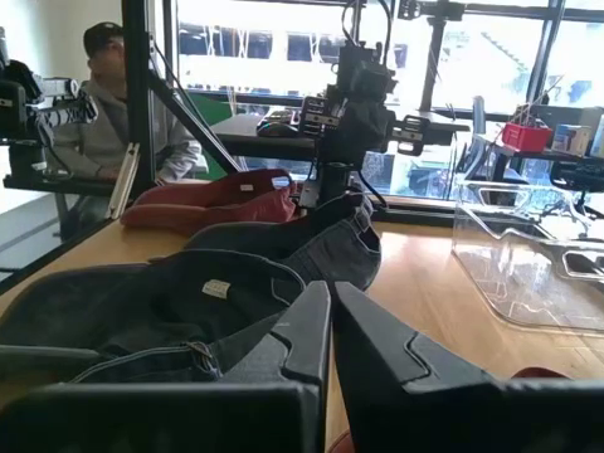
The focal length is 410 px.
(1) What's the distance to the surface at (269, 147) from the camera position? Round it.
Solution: 4 ft
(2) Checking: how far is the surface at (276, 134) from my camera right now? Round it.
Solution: 4 ft
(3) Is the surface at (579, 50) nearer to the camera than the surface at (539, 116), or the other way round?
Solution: the surface at (539, 116)
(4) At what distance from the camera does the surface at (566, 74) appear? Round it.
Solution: 11 ft
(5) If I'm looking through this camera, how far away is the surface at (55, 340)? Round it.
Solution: 1 ft
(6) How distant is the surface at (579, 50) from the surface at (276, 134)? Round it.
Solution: 11 ft
